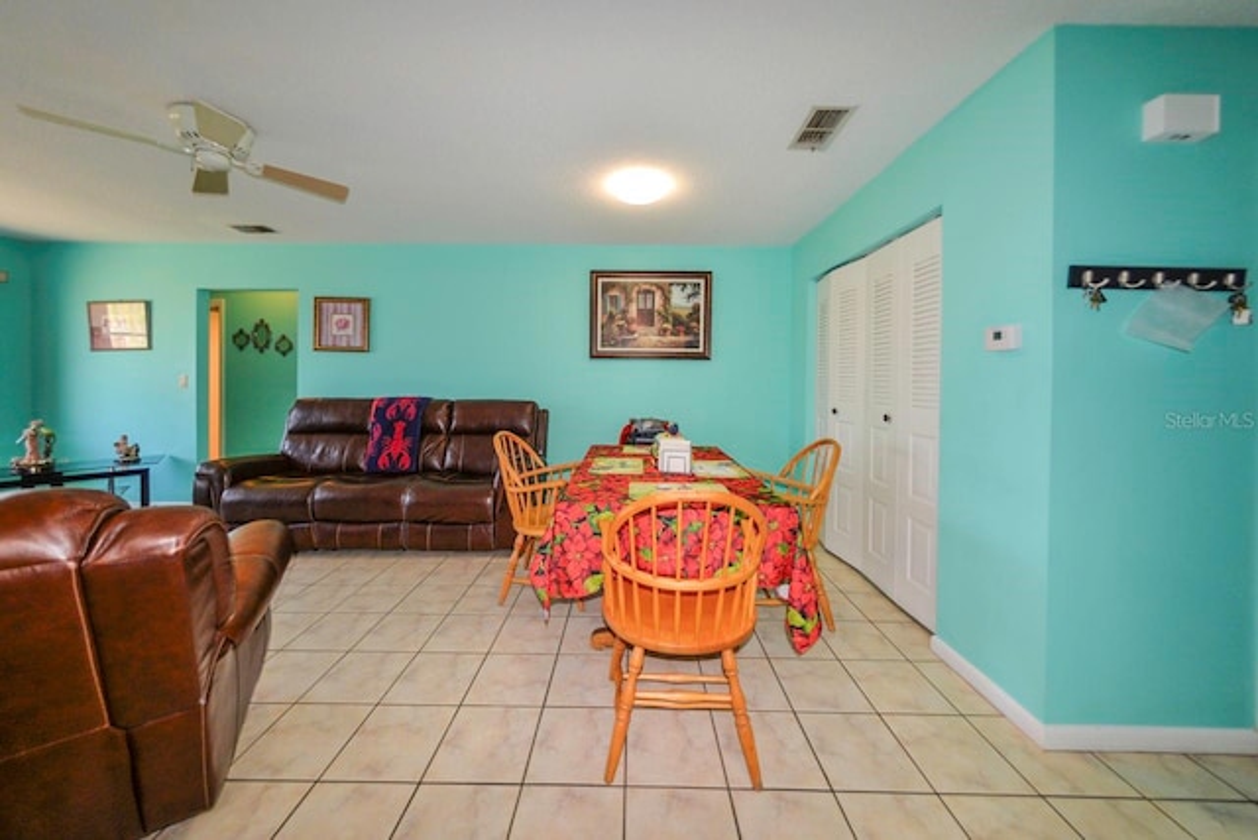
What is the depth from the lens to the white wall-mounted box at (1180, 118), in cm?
162.2
